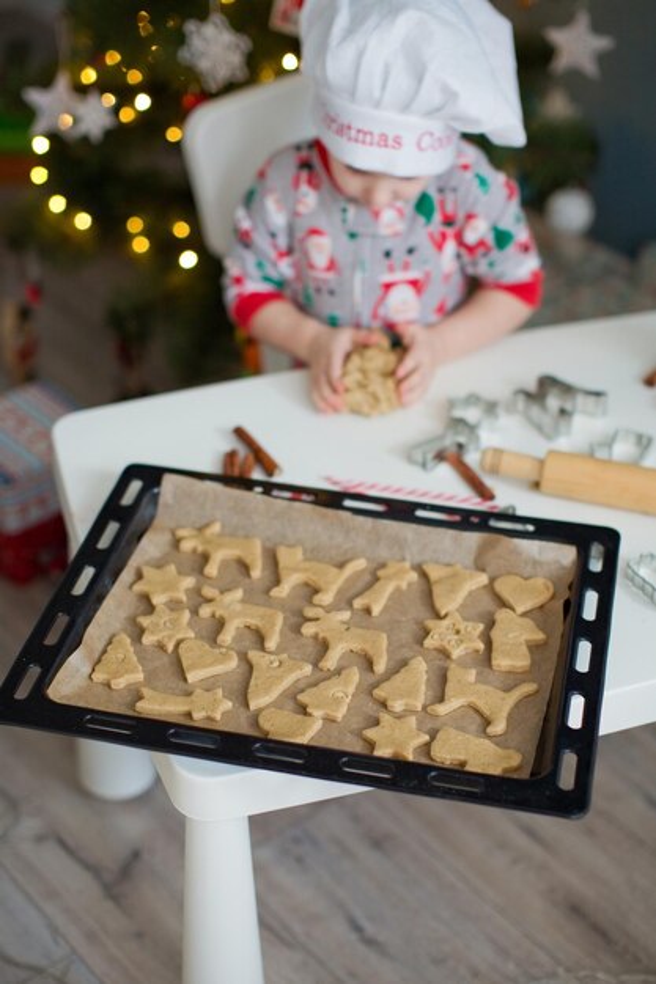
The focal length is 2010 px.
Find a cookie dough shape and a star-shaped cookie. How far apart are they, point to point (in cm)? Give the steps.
Cookie dough shape: pixel (480, 698), depth ≈ 155.6 cm
Star-shaped cookie: pixel (395, 736), depth ≈ 152.3 cm
Gap in the image plane ≈ 7.2 cm
Depth gap = 155.6 - 152.3 = 3.3 cm
Straight-line distance = √(gap in the image plane² + depth gap²) = √(7.2² + 3.3²) = 7.9 cm
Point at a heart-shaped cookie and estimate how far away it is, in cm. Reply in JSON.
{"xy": [523, 591], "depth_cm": 165.0}
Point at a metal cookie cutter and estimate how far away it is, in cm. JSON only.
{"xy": [557, 404], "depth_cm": 186.1}
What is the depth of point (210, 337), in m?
2.725
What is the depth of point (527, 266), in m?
2.073
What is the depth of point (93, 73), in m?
2.477
